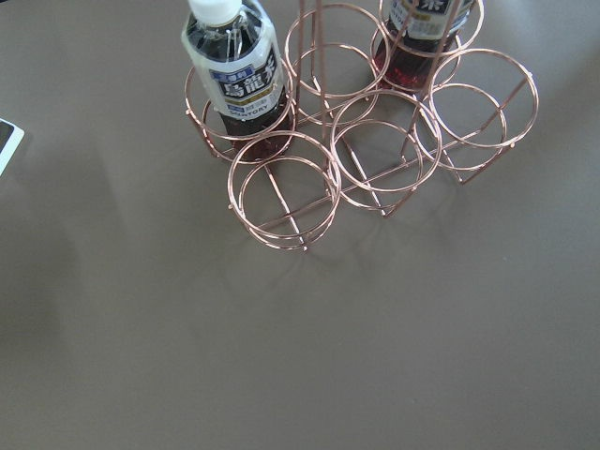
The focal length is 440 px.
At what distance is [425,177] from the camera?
0.41m

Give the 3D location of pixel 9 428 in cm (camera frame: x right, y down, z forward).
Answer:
(-27.8, 19.2, 41.3)

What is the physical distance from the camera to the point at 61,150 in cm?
46.2

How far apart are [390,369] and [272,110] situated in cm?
26.7

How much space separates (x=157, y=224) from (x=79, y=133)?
134 millimetres

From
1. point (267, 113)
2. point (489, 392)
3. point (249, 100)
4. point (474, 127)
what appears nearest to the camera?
point (249, 100)

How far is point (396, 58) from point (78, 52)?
34.6 centimetres

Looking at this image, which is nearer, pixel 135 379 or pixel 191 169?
pixel 135 379

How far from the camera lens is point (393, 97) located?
0.47 m

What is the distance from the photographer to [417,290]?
1.433 ft

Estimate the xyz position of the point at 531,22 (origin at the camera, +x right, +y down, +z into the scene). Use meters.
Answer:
(0.261, -0.233, 0.491)

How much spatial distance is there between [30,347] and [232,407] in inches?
8.15

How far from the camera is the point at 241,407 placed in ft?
1.37

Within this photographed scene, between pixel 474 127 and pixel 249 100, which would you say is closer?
pixel 249 100

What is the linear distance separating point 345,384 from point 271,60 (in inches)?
11.78

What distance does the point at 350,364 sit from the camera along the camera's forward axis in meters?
0.42

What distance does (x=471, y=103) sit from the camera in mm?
473

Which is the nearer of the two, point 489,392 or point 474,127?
point 489,392

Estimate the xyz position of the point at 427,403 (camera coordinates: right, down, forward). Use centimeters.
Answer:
(12.2, 16.9, 41.8)

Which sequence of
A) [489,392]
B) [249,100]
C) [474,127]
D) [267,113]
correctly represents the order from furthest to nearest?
[474,127] → [489,392] → [267,113] → [249,100]

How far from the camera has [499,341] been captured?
42.8 centimetres

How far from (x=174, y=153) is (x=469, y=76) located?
0.33 meters

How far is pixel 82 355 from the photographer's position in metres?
0.42
